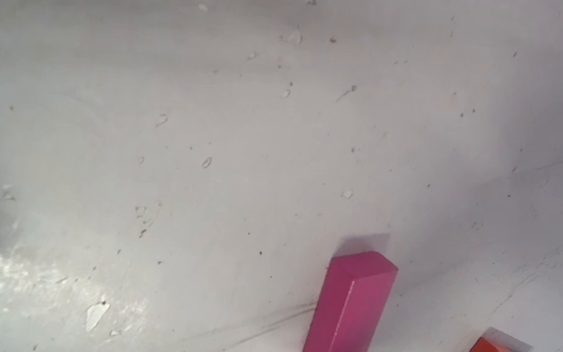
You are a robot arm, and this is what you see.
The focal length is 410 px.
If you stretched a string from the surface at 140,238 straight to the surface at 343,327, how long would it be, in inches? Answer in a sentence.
The segment joining the surface at 140,238 and the surface at 343,327 has a length of 4.2 in.
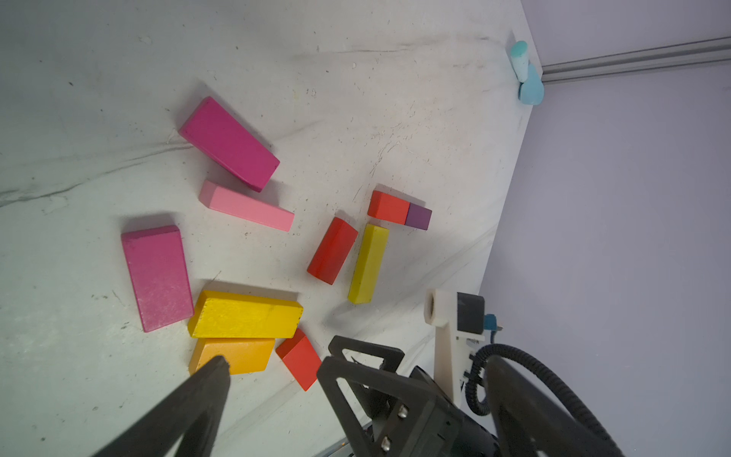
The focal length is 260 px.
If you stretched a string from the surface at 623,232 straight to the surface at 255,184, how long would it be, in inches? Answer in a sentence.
The segment joining the surface at 623,232 and the surface at 255,184 has a length of 27.6 in.
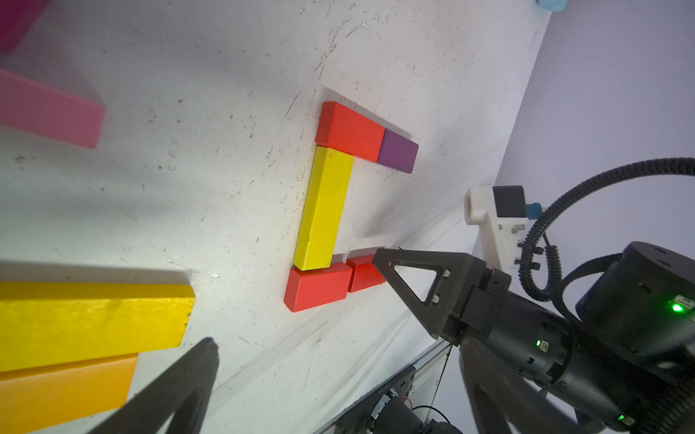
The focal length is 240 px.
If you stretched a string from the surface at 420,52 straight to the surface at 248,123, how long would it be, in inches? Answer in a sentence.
The segment joining the surface at 420,52 and the surface at 248,123 has a length of 7.2 in.
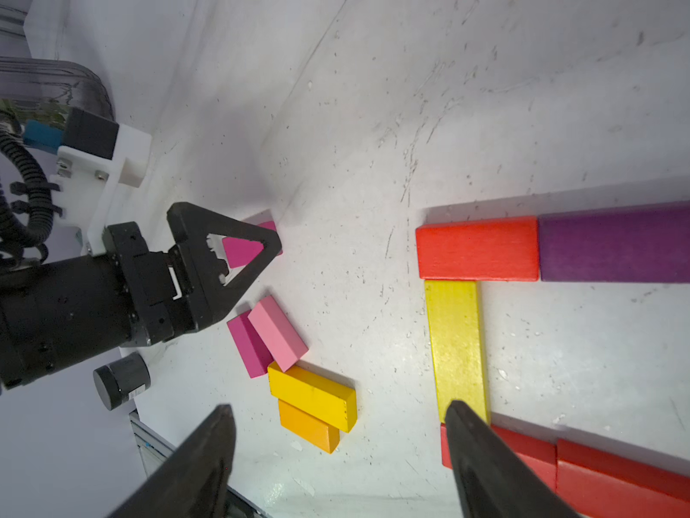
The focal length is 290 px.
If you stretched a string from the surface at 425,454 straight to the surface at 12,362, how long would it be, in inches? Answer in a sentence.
The segment joining the surface at 425,454 and the surface at 12,362 has a length of 9.9 in.
